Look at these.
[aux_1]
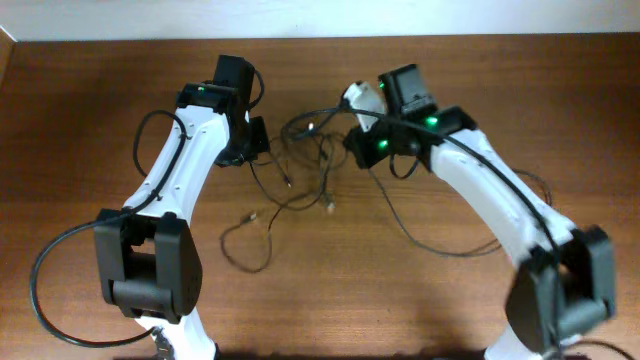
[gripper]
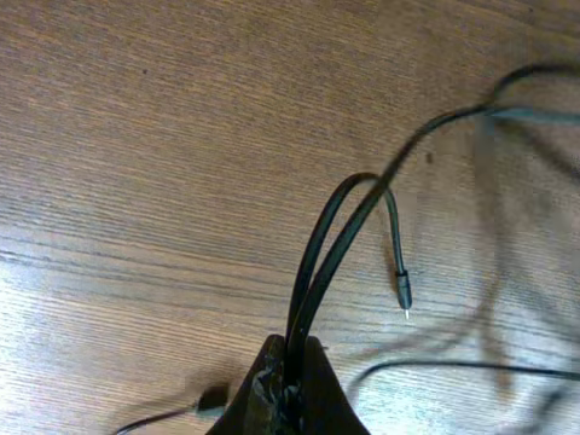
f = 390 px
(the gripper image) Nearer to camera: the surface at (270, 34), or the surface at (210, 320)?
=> The surface at (270, 34).
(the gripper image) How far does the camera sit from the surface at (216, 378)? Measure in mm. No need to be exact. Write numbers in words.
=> Two hundred seventeen millimetres.
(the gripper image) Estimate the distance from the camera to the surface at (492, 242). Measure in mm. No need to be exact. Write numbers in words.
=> Two hundred millimetres.
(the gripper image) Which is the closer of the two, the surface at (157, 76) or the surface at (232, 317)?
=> The surface at (157, 76).
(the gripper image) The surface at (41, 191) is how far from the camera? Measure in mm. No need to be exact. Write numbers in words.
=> One hundred eighty-six millimetres.
